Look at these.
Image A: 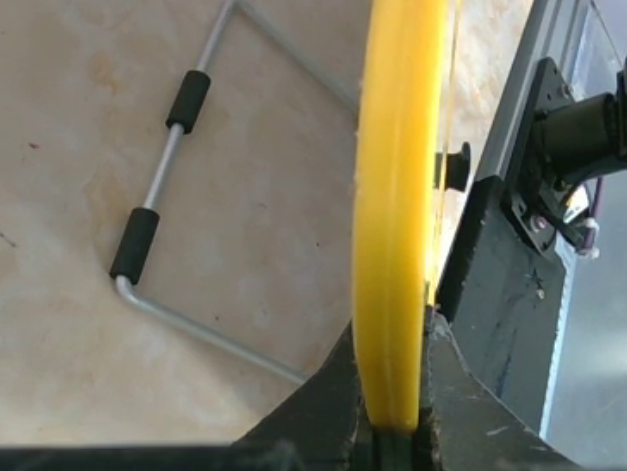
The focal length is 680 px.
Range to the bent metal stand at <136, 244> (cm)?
24.5 centimetres.
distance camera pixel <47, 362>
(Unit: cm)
21.9 centimetres.
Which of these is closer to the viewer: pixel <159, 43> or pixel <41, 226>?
Pixel <41, 226>.
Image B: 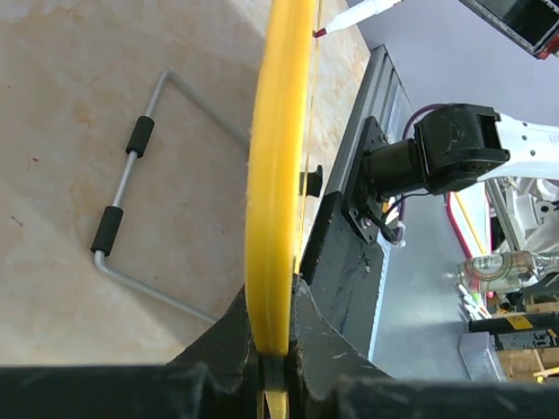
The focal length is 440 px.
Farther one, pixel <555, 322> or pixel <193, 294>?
Pixel <555, 322>.
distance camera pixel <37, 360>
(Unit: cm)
19.1 centimetres.
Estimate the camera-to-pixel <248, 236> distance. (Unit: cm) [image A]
29.0 centimetres.
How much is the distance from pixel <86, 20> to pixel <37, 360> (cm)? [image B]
19.1 centimetres.
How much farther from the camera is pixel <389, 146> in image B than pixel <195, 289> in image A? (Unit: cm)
24.5 centimetres.
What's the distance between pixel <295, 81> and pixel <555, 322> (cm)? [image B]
78.3 centimetres.
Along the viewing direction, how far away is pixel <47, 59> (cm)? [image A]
24.0 centimetres.
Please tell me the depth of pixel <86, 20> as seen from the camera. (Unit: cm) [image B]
25.9 centimetres.
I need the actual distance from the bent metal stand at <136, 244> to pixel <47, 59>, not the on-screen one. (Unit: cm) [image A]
6.9 centimetres.
